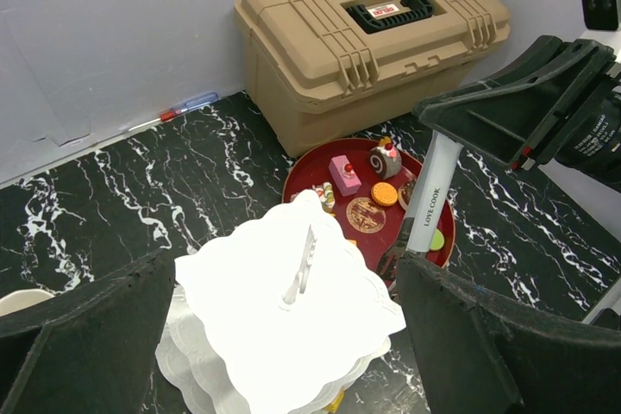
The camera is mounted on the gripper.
Along the gripper's forward direction, how far do the fingertips have left to the stand at 285,319?
[A] 26mm [B] 42mm
[B]

